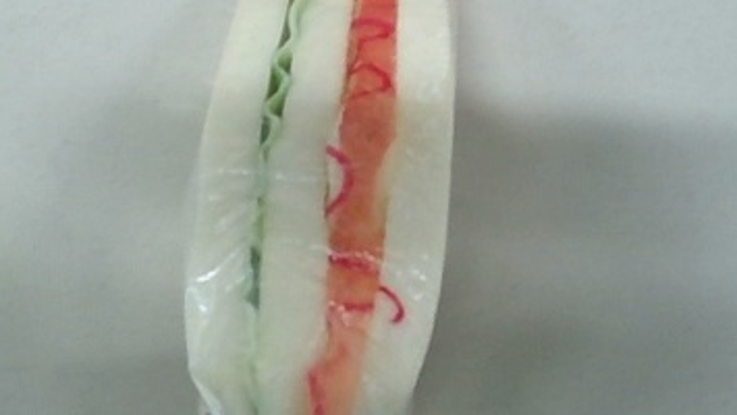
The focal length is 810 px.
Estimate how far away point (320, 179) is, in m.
0.141
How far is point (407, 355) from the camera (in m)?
0.131
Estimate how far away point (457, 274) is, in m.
0.215
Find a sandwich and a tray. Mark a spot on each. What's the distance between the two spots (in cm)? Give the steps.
Sandwich: at (326, 235), depth: about 13.6 cm
Tray: at (733, 92), depth: about 20.4 cm
Difference across the image: about 10.5 cm
Depth difference = 20.4 - 13.6 = 6.8 cm
Distance = sqrt(difference across the image^2 + depth difference^2) = sqrt(10.5^2 + 6.8^2) = 12.5 cm
